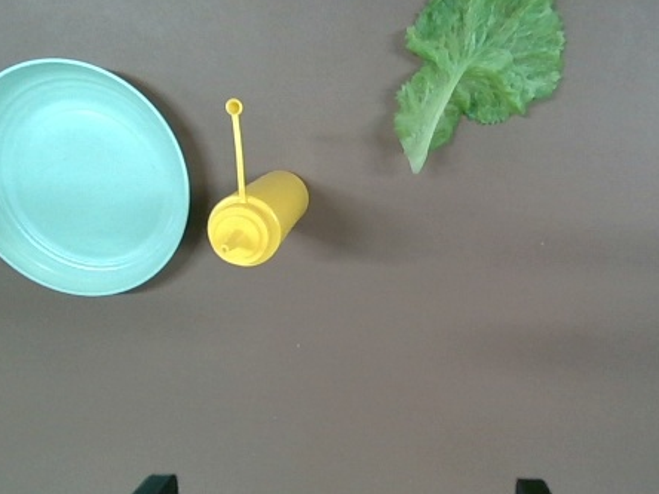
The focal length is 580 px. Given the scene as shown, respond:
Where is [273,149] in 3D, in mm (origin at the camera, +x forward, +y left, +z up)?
(506, 46, 83)

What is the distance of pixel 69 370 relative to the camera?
58.5 centimetres

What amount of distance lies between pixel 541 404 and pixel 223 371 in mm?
309

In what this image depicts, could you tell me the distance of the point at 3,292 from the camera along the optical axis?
1.883 feet

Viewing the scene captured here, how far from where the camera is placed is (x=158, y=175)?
518 mm

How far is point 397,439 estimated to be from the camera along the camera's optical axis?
1.826 feet

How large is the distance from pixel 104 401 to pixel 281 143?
1.038 ft

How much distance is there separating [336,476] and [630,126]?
430 mm

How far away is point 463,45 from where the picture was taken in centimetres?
44.7

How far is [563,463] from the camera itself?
0.539 meters

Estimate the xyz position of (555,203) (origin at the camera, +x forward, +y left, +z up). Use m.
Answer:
(0.483, -0.196, 0.038)

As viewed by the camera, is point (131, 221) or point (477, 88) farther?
point (131, 221)

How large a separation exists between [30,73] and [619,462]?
2.089ft

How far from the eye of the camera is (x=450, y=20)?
457 mm

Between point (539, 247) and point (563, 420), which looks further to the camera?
point (563, 420)

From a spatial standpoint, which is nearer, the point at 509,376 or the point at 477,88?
the point at 477,88

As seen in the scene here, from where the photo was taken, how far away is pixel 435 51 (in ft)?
1.471
